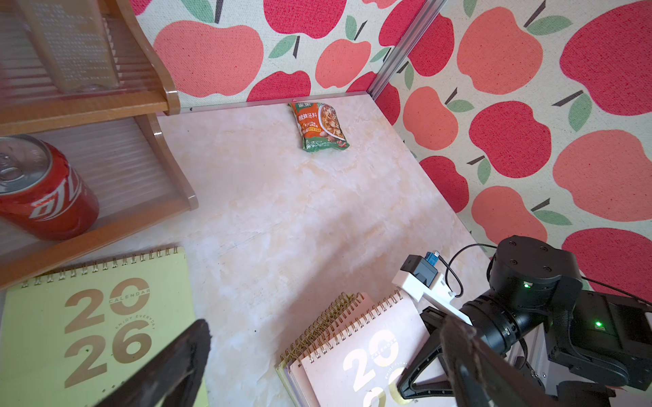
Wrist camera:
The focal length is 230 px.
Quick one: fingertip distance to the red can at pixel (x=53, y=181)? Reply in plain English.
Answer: From the fingertips, the distance to the red can at pixel (x=53, y=181) comes to 25.6 centimeters.
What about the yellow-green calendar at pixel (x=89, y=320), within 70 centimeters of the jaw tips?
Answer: Yep
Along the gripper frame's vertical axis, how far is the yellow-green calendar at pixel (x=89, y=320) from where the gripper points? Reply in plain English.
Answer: For the arm to point straight at the yellow-green calendar at pixel (x=89, y=320), its up/down shift in the tool frame is 12.7 centimeters down.
